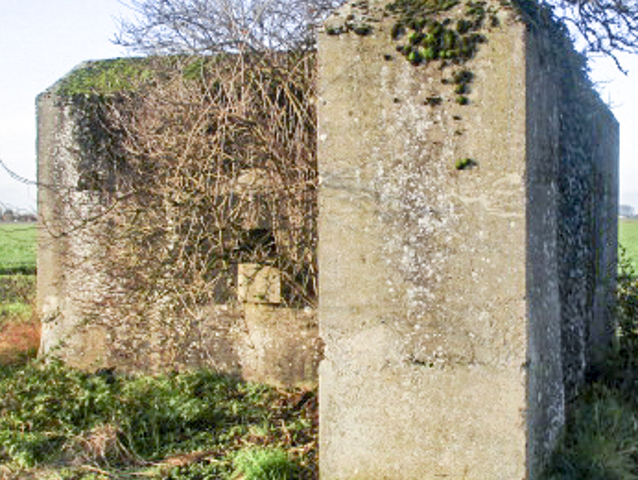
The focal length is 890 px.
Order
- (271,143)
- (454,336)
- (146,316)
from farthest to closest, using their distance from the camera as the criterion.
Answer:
(146,316) > (271,143) > (454,336)

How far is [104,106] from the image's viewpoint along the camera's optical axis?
26.5ft

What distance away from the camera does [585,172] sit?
26.1ft

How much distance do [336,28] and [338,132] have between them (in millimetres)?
594

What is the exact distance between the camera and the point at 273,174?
661 cm

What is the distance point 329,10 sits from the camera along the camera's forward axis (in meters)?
7.67

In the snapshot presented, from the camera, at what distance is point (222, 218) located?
6.89 m

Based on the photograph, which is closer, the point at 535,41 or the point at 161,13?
the point at 535,41

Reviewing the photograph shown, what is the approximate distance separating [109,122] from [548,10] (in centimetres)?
389

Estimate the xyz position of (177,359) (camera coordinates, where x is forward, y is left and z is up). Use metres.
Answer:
(7.77, 1.21, -1.02)

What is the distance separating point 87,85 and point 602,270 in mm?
5344

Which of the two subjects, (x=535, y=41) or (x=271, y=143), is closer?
(x=535, y=41)

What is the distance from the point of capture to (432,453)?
4.98 meters

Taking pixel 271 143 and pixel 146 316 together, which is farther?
pixel 146 316

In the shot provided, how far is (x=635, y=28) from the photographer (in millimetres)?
9208

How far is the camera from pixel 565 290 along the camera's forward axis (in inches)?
267

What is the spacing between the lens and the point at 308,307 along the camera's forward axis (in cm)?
715

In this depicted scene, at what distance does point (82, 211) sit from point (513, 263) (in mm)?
4618

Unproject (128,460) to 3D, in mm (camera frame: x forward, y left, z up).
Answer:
(6105, 1282, -1487)

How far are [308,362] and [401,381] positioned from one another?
2.20 m

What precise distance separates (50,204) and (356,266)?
415 cm

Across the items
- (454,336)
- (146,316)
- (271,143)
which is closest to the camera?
(454,336)

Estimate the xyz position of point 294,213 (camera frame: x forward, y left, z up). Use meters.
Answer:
(6.63, 0.18, 0.20)
